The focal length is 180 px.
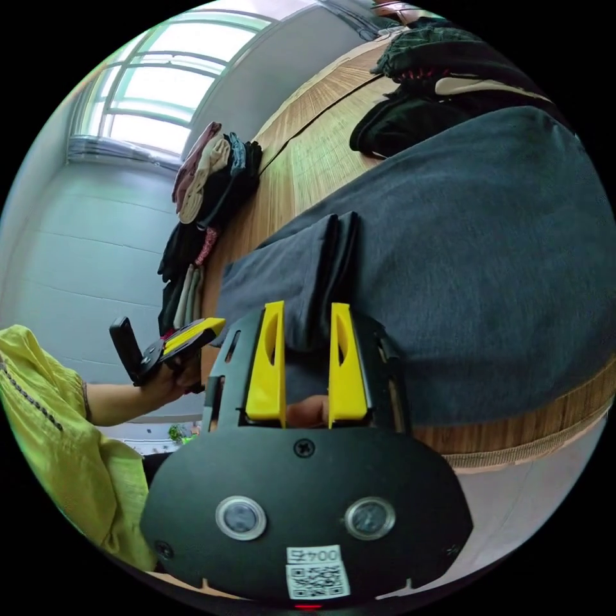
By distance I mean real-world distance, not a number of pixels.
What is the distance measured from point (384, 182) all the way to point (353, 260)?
3.87 inches

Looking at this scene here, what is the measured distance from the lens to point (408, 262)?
0.138 meters

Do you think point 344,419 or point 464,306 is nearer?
point 344,419

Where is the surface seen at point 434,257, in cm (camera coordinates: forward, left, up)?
(12.0, -10.0, 4.4)

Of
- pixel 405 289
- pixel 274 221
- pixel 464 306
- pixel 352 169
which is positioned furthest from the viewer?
pixel 274 221

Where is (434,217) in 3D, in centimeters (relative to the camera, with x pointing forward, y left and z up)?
(11.9, -10.7, 8.2)

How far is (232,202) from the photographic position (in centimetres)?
58.7

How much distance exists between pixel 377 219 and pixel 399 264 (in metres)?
0.060

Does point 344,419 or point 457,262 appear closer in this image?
point 344,419

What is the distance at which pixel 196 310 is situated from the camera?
880mm

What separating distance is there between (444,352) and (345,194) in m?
0.213

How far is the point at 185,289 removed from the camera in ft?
2.752

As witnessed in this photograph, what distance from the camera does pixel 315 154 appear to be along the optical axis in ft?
1.046

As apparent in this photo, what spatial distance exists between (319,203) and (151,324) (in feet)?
5.962

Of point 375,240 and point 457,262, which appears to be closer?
point 457,262

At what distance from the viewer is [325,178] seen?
28.4 cm

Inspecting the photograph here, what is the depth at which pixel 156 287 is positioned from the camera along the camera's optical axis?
1348mm

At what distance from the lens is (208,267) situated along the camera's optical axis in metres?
0.874

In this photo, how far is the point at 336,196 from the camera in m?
0.215

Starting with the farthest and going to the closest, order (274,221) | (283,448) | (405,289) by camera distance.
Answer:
(274,221) → (405,289) → (283,448)

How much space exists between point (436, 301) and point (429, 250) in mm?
43

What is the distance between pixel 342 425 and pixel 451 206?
0.175 m

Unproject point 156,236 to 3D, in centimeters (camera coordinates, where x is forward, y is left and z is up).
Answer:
(138.4, 163.2, 80.5)
